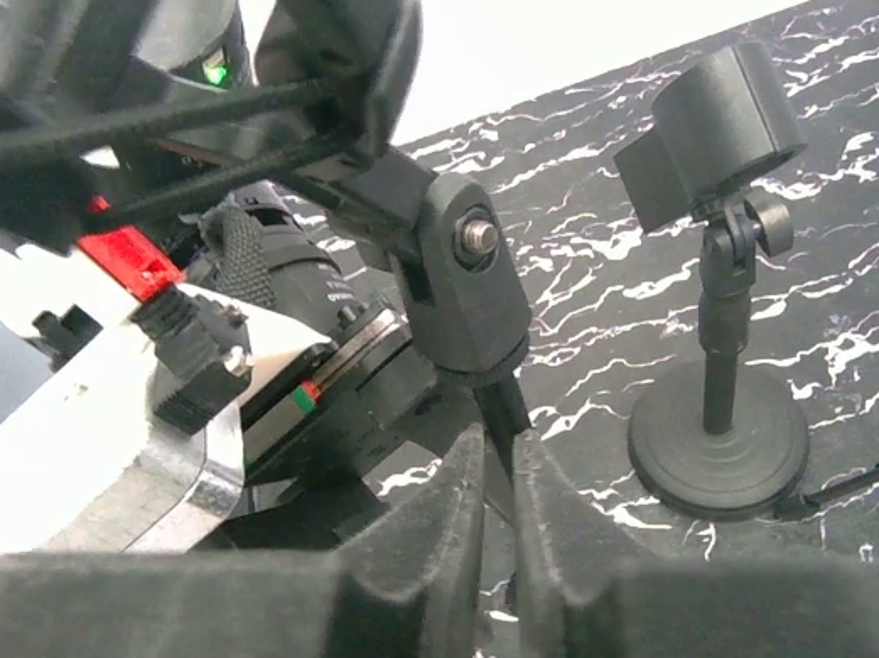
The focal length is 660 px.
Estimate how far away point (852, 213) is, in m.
0.505
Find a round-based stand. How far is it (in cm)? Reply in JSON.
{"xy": [731, 474], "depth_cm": 39.2}
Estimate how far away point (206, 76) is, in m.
0.151
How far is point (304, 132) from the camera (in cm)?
12.6
